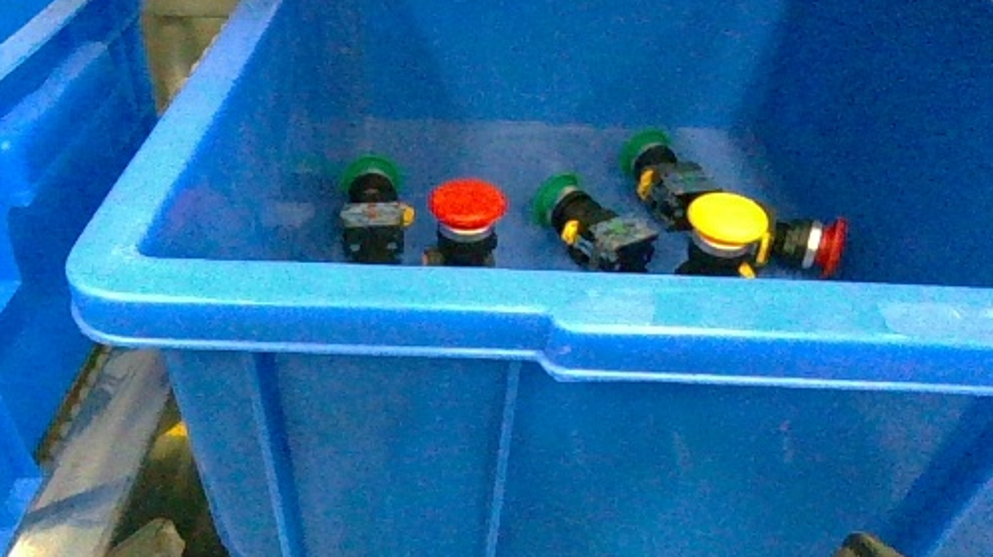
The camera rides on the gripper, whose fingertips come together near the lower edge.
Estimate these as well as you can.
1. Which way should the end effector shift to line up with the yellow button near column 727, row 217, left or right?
I'm going with right.
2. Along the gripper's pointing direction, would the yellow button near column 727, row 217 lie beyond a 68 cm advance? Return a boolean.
false
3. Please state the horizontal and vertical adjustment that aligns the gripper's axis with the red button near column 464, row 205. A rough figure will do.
To center the red button near column 464, row 205 on the tool axis, the gripper moves 1 cm to the right and 6 cm down.
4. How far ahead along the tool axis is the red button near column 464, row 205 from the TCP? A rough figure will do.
Looks like 32 cm.
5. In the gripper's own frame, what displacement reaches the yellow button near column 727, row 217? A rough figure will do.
Move 14 cm to the right, 6 cm down and 31 cm forward.
